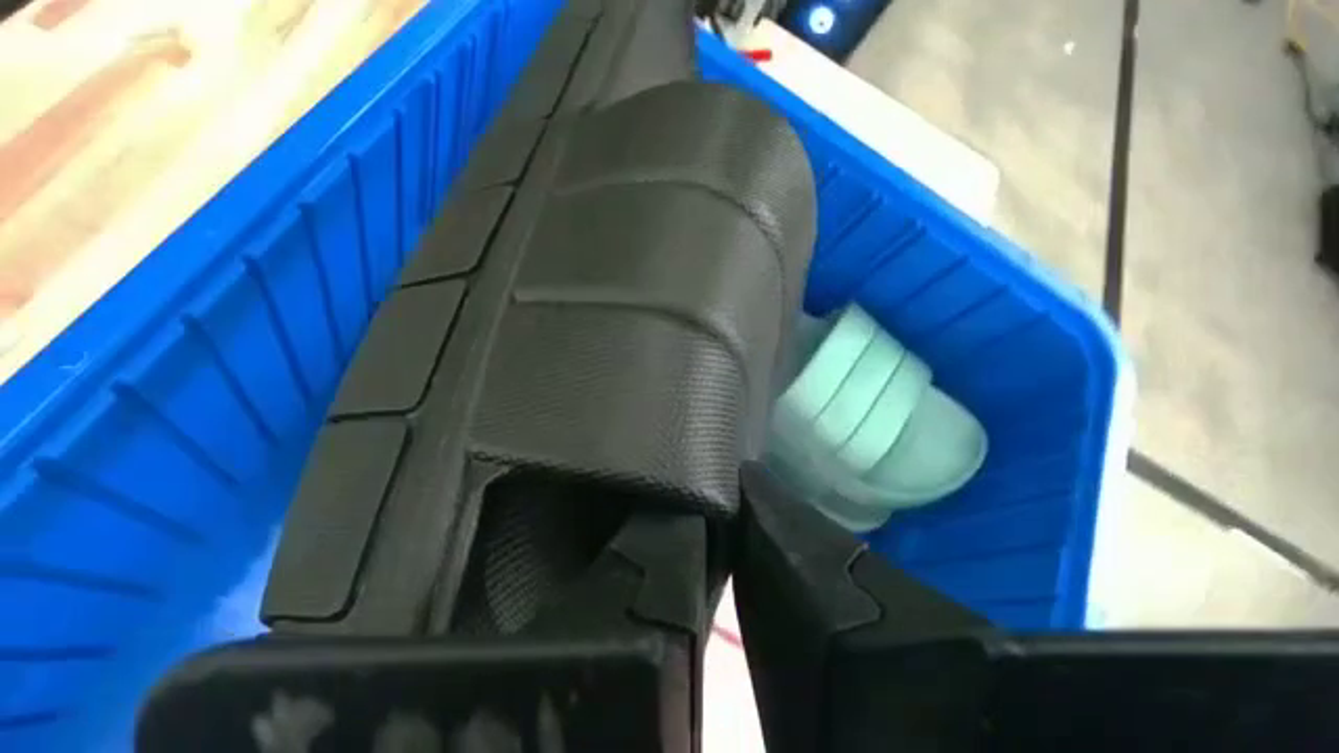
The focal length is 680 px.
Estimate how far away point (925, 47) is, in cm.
228.3
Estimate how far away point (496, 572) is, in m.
0.093
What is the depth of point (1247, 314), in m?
2.356
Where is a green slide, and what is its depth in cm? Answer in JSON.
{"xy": [863, 419], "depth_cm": 42.5}
